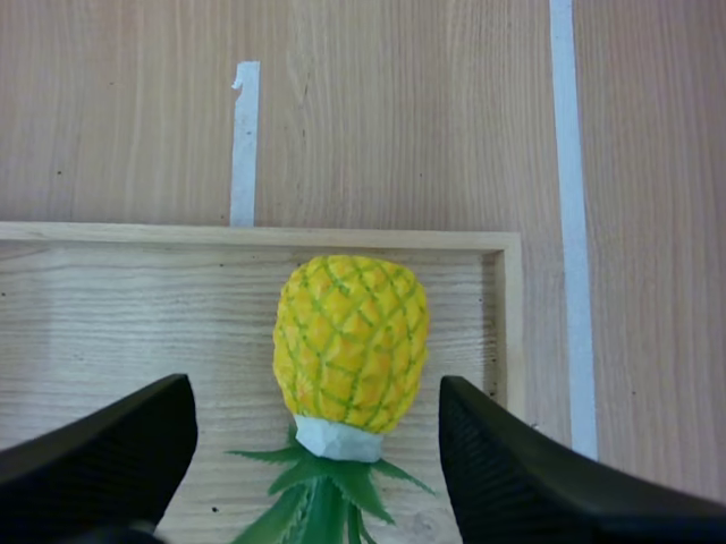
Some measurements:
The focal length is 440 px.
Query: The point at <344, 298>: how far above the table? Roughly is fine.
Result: Its height is 6 centimeters.
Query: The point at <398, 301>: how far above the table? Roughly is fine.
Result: It's 6 centimeters up.
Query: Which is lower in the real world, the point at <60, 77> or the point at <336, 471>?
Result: The point at <60, 77> is lower.
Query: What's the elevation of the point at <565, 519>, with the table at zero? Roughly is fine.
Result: Its height is 15 centimeters.
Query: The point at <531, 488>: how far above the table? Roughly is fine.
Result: It's 15 centimeters up.
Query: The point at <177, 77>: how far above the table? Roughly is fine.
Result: It's 0 centimeters up.
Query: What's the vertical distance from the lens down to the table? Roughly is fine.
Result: It's 21 centimeters up.
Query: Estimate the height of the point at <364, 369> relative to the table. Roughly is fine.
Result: Its height is 6 centimeters.
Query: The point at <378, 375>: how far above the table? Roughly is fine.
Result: It's 6 centimeters up.
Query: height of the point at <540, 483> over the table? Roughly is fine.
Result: Its height is 15 centimeters.
